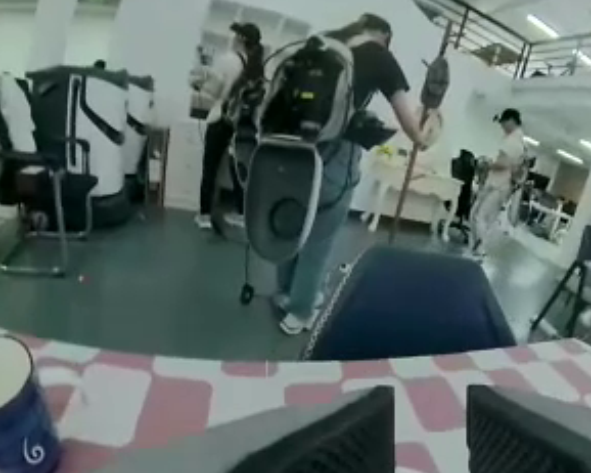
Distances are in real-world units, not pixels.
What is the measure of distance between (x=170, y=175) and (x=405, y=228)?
2.548 m

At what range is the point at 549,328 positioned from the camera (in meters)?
1.753

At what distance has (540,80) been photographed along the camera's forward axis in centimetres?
359.4

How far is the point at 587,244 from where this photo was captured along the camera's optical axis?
190.7 centimetres

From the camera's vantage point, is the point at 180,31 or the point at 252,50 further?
the point at 180,31

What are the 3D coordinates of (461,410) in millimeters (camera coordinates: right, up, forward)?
(173, -206, 291)

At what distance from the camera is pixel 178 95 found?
2.990 meters

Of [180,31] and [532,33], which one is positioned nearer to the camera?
[180,31]

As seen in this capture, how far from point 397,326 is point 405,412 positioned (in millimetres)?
236

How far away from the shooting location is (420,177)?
3.171 metres

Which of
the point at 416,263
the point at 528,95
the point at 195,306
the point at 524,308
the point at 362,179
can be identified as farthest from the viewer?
the point at 528,95

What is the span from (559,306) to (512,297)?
533mm

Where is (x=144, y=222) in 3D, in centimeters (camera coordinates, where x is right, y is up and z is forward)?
(-121.0, 11.0, 259.3)

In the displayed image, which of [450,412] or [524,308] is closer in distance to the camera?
[450,412]

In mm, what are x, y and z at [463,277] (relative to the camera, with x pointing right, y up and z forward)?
(324, -85, 548)

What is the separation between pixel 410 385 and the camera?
0.333m

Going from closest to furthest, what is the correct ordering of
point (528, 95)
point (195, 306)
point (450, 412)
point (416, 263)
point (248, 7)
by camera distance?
point (450, 412) → point (416, 263) → point (195, 306) → point (248, 7) → point (528, 95)

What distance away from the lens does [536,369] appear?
345mm

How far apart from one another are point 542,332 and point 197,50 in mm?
3887

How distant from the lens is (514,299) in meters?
2.186

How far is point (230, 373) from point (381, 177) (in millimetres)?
3181

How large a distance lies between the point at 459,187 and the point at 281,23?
2582mm

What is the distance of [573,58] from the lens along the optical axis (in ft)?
10.597
